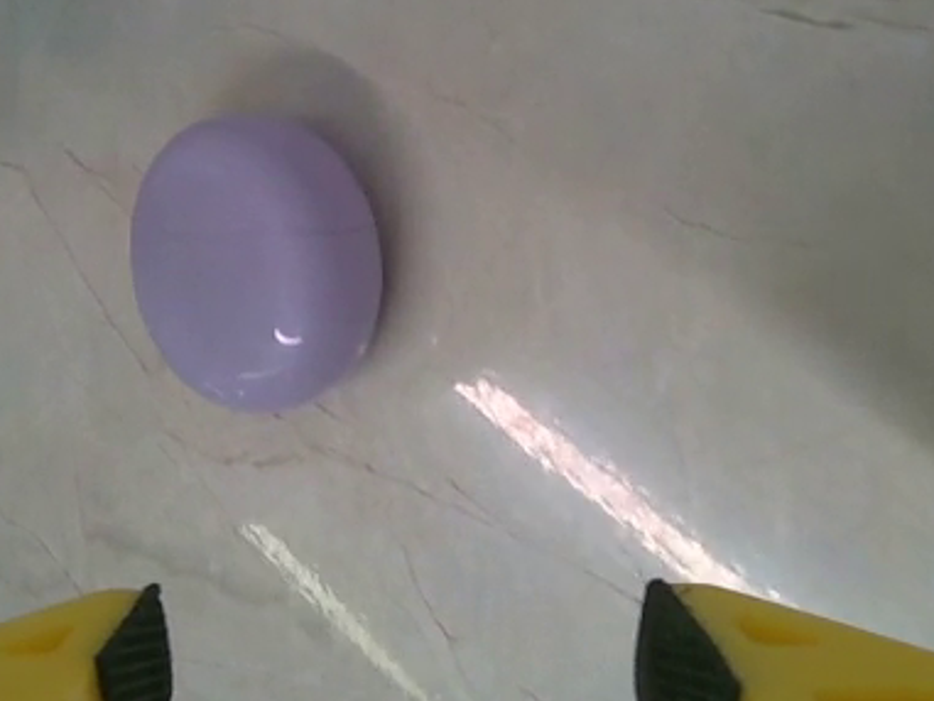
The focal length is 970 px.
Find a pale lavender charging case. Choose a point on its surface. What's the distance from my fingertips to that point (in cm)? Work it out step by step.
Where the fingertips would meet: at (401, 636), depth ≈ 9.3 cm
Pale lavender charging case: at (253, 226), depth ≈ 14.5 cm
Ahead = object depth - fingertip depth = 14.5 - 9.3 = 5.2 cm
Right of the fingertips ≈ -2.1 cm
Down from the fingertips ≈ -4.2 cm
Distance = sqrt(ahead^2 + right^2 + down^2) = sqrt(5.2^2 + (-2.1)^2 + (-4.2)^2) = 7.0 cm
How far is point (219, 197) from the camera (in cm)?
14.9
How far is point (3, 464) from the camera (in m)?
0.246
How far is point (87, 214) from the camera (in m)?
0.208
